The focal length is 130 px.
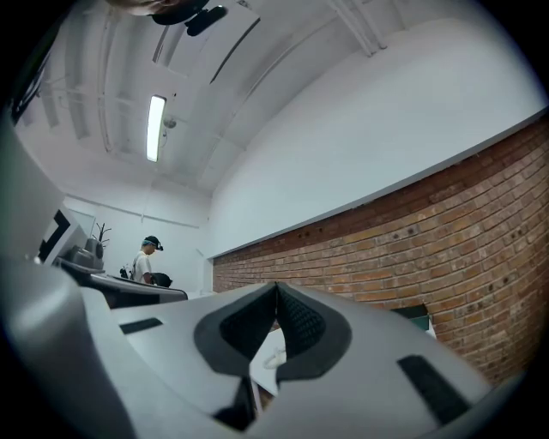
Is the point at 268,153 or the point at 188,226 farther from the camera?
the point at 188,226

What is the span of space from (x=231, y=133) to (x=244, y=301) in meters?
2.505

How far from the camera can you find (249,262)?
60.56 inches

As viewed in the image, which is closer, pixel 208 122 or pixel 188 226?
pixel 208 122

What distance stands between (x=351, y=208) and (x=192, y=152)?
2.844 m

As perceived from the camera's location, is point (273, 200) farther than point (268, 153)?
No

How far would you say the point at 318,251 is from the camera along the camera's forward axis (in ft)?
2.935

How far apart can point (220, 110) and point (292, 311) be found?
7.880ft

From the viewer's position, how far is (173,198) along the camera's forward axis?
2691 millimetres

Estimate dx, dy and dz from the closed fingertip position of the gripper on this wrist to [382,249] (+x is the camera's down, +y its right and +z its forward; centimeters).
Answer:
(12.0, 60.0, 48.5)

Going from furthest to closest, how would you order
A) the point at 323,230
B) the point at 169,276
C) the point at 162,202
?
1. the point at 162,202
2. the point at 169,276
3. the point at 323,230

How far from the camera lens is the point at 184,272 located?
2.318m

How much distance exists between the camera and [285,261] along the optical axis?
43.86 inches

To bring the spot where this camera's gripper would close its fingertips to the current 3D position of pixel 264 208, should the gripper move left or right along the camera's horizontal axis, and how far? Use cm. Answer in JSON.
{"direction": "left", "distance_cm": 9.8}

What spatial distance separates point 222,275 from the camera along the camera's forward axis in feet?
6.843

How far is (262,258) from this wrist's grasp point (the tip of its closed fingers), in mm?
1313

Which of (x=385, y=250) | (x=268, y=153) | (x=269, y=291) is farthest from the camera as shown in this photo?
(x=268, y=153)

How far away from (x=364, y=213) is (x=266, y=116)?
1.975 meters

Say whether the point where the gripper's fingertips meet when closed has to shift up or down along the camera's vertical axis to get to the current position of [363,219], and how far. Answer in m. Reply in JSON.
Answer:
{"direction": "up", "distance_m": 0.052}

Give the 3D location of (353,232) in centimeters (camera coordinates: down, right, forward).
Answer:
(8.7, 49.2, 73.9)

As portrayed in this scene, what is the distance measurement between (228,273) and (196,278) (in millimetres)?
1181

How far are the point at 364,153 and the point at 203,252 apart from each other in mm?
3243

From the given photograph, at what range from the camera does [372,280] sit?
58.5 centimetres

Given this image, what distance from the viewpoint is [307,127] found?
1.049 metres

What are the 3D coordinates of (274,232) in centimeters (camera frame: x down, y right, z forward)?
(11.8, -1.1, 108.9)

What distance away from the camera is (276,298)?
0.334 feet

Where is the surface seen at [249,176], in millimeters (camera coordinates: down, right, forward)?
(-595, -364, 1736)
